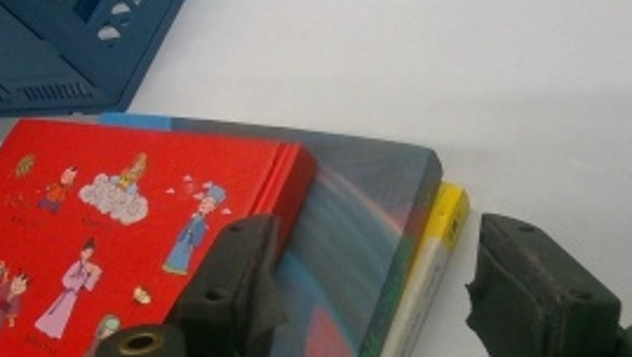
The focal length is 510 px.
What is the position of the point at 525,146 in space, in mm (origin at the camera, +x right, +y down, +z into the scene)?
(76, -11, 185)

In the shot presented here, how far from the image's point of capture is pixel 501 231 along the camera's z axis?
0.088m

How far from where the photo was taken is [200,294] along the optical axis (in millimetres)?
73

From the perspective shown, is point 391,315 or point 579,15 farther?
point 579,15

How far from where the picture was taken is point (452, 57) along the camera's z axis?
222 mm

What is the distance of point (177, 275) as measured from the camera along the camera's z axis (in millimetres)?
159

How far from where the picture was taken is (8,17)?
0.845 feet

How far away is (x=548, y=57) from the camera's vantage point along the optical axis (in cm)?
20.1

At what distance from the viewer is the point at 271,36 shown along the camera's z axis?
0.931 ft

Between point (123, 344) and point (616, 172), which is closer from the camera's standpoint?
point (123, 344)

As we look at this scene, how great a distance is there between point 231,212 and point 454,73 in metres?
0.115

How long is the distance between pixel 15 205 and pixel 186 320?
188 millimetres

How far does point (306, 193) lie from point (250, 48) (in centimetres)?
14.1

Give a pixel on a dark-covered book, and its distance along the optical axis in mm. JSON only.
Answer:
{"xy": [362, 231], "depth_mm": 157}

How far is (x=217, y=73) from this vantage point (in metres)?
0.287

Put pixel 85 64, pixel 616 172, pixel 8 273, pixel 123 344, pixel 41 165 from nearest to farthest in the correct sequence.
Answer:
1. pixel 123 344
2. pixel 616 172
3. pixel 8 273
4. pixel 41 165
5. pixel 85 64

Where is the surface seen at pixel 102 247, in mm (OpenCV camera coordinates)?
(-76, 25, 182)

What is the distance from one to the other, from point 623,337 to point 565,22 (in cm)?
17.6
